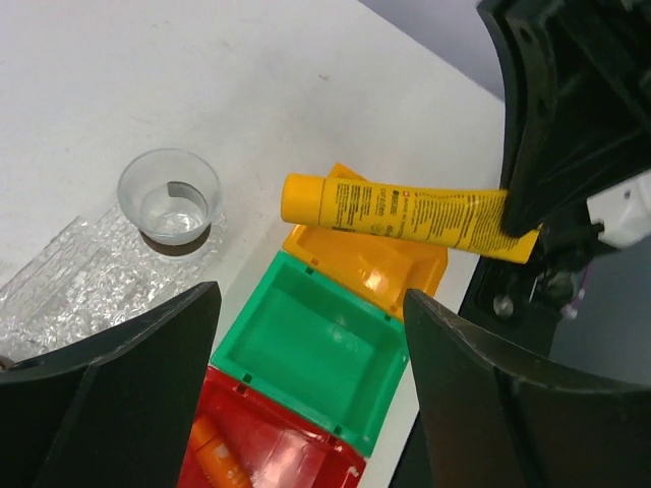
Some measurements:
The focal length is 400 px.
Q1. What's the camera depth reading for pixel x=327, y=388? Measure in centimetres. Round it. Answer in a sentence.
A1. I'd estimate 42 centimetres.

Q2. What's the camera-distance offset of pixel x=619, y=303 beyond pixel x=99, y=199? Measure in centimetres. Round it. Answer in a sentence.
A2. My estimate is 16 centimetres.

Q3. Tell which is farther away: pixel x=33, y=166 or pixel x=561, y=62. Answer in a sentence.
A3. Pixel x=33, y=166 is more distant.

